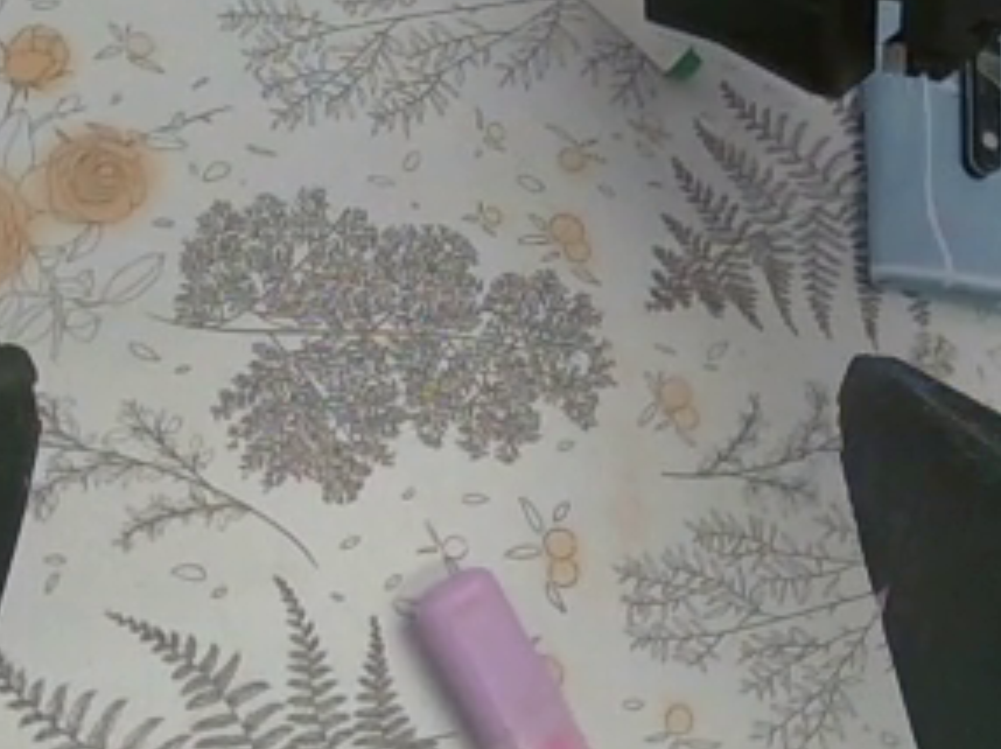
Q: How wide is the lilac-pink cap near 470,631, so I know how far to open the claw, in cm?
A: Probably around 2.4 cm.
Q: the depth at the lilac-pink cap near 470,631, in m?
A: The lilac-pink cap near 470,631 sits about 0.349 m away.
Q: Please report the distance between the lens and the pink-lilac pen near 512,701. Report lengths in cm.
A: Roughly 34.6 cm.
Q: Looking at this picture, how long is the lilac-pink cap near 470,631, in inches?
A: Around 1.7 in, longest side.
